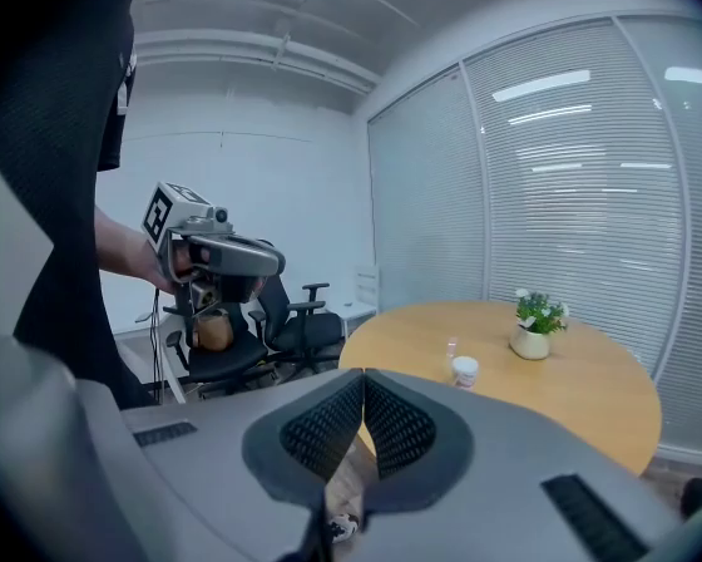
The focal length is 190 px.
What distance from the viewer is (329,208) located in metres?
1.89

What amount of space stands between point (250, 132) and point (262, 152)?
0.826ft

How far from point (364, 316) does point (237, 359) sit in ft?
4.36

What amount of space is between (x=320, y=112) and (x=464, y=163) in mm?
1743

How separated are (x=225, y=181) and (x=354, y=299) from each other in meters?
1.76

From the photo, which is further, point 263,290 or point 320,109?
point 320,109

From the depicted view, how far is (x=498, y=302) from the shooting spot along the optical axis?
855 mm

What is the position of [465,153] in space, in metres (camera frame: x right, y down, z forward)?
(0.735, -0.835, 0.953)

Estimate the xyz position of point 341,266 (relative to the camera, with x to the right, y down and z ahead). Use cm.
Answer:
(-10.3, -15.7, 204.2)

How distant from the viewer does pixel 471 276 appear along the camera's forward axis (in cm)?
110.1

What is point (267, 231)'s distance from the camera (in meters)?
1.64

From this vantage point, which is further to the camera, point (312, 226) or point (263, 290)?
point (312, 226)

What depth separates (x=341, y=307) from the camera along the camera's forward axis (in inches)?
79.67

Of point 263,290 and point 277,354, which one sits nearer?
point 263,290

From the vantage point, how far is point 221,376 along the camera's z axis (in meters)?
0.94

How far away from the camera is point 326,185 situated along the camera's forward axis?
6.063ft

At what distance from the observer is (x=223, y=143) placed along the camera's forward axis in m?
1.32

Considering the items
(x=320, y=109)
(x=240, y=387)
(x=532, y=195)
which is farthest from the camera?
(x=320, y=109)

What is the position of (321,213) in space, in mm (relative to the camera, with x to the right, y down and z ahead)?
(-307, -685, 1862)

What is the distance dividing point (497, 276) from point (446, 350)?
0.76 metres

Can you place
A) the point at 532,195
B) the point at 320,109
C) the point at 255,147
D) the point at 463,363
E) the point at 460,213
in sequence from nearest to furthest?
the point at 463,363 → the point at 532,195 → the point at 460,213 → the point at 255,147 → the point at 320,109

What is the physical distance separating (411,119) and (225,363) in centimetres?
224.3

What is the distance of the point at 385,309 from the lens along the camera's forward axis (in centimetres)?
190.8
